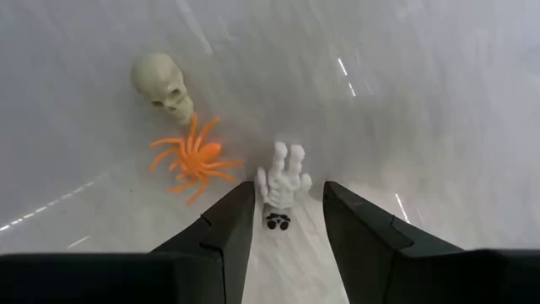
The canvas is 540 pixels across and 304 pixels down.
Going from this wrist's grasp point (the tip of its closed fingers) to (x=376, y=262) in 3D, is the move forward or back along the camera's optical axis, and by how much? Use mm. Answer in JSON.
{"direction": "back", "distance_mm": 42}

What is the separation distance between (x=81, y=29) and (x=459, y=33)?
0.438 ft

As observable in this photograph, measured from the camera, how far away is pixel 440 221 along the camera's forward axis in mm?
122

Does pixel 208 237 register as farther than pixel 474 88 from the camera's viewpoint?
No

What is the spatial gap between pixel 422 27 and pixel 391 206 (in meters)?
0.07

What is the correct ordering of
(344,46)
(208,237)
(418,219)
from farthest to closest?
(418,219)
(344,46)
(208,237)

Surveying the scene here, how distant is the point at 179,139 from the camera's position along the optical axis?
4.24 inches

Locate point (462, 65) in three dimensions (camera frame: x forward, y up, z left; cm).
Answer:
(10.1, 3.2, -7.2)

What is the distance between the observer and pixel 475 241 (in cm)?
12.5

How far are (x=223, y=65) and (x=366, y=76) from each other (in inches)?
2.08

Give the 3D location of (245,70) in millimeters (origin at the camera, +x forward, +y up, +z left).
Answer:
(100, 29, 8)

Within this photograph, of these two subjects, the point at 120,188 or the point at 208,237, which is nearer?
the point at 208,237

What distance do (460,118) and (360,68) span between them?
0.05 meters

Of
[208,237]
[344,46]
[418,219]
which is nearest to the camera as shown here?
[208,237]

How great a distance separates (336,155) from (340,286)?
0.07 metres

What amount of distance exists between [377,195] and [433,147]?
1.16 inches

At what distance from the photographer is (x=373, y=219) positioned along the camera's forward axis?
7.4cm

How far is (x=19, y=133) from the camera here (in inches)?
4.16

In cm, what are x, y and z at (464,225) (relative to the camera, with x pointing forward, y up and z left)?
(12.2, -3.3, -8.9)

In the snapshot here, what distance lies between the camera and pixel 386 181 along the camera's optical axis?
0.12 meters

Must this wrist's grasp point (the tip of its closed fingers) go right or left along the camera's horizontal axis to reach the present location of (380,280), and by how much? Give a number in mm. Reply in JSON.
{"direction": "right", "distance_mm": 17}

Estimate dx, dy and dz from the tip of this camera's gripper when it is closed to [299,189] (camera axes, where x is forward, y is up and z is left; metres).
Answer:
(0.004, 0.003, -0.003)

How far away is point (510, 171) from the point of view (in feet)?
0.38

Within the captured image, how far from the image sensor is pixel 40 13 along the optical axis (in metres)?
0.09

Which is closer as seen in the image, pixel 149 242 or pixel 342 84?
pixel 342 84

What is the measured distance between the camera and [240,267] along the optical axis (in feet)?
0.26

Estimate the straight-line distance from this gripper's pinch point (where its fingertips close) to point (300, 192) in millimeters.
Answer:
7
